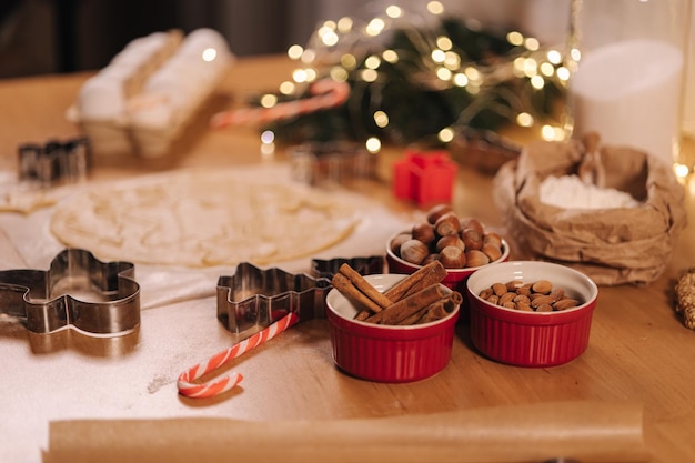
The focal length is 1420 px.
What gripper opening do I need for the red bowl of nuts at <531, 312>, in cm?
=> Something like 8 cm.
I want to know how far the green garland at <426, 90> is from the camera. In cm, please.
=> Roughly 150 cm.
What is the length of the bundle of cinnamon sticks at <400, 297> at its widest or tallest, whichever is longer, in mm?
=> I'd guess 87 mm.
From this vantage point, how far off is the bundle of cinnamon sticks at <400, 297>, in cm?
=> 97 cm from the camera.
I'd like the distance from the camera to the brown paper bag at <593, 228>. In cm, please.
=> Its depth is about 107 cm.
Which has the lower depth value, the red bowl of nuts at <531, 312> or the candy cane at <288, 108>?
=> It's the red bowl of nuts.
